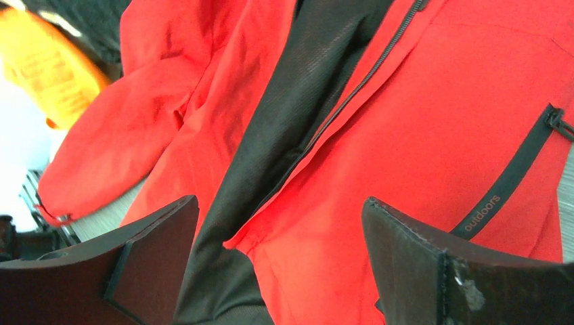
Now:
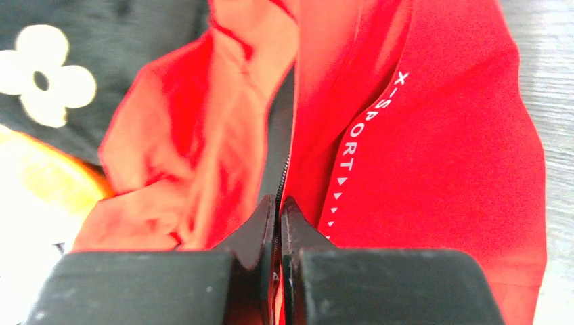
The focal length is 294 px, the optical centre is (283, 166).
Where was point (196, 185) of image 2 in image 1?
[212, 67]
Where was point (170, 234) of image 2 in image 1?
[175, 117]
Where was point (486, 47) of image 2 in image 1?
out of view
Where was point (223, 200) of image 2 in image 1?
[240, 73]
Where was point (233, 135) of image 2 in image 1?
[262, 12]
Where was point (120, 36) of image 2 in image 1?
out of view
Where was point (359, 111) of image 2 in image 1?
out of view
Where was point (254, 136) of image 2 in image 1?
[283, 14]
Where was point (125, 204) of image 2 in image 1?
[133, 81]
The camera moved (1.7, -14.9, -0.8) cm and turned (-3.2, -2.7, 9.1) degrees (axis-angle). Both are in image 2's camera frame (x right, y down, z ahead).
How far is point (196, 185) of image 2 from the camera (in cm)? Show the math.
Same point in image 1: (212, 67)
Lens distortion: small
With the camera's turn undone = (212, 67) rotated by (3.2, 2.7, -9.1) degrees = (209, 61)
Parallax in y = 61 − 185 = -124 px
Pixels from centre = 61 − 166 = -105 px
Depth = (focal length × move down − pixels from centre × move ahead) / parallax = (294 × (-14.9) − (-105) × (-0.8)) / (-124) = (-4380.6 − 84) / (-124) = -4464.6 / (-124) = 36.0 cm
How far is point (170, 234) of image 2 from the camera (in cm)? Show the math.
Same point in image 1: (175, 117)
Lens distortion: small
With the camera's turn undone = (175, 117) rotated by (3.2, 2.7, -9.1) degrees = (182, 118)
Parallax in y = 118 − 234 = -116 px
Pixels from centre = 118 − 166 = -48 px
Depth = (focal length × move down − pixels from centre × move ahead) / parallax = (294 × (-14.9) − (-48) × (-0.8)) / (-116) = (-4380.6 − 38.4) / (-116) = -4419 / (-116) = 38.1 cm
